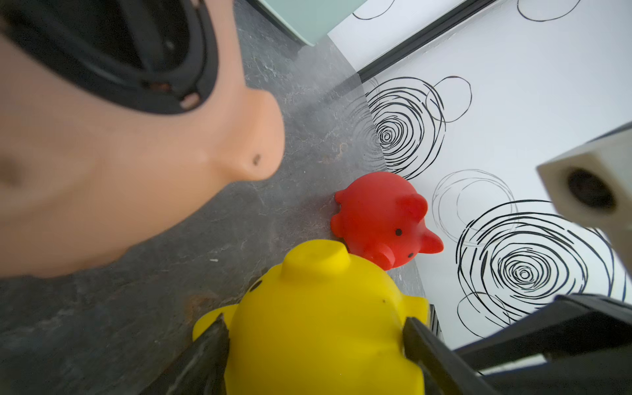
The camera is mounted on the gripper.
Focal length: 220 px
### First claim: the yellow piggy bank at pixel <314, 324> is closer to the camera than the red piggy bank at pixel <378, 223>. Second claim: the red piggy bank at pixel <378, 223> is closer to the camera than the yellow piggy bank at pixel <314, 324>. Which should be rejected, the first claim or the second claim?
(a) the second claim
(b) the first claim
(a)

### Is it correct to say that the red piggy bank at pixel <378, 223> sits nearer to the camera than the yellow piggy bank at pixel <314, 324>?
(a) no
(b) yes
(a)

